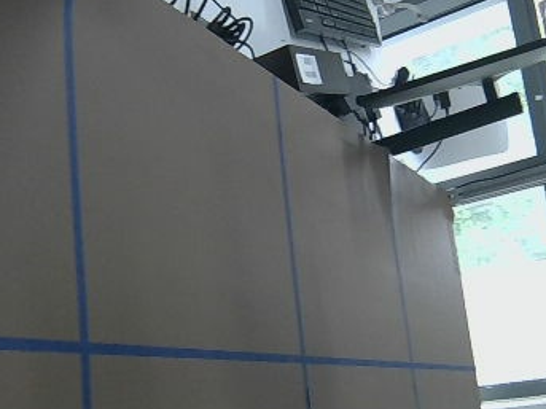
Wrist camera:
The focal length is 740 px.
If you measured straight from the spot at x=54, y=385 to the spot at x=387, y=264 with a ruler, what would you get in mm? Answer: roughly 760 mm
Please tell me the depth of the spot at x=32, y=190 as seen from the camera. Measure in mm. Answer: roughly 594 mm
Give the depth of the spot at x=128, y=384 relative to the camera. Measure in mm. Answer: roughly 636 mm
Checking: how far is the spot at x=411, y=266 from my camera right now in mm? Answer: roughly 1326 mm
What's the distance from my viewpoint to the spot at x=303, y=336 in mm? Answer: roughly 915 mm
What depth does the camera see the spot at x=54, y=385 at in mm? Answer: roughly 559 mm
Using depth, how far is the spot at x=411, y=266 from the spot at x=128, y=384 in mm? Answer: roughly 786 mm
